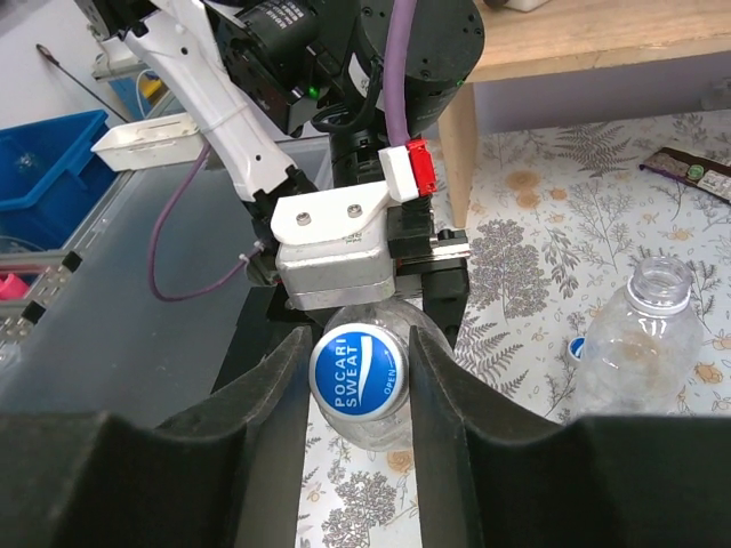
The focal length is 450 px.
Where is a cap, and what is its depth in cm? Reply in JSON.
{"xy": [359, 385], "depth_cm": 13.0}
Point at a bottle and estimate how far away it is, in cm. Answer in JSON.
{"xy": [643, 343], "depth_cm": 26.3}
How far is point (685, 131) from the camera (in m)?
0.596
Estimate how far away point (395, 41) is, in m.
0.146
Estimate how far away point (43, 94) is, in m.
2.117
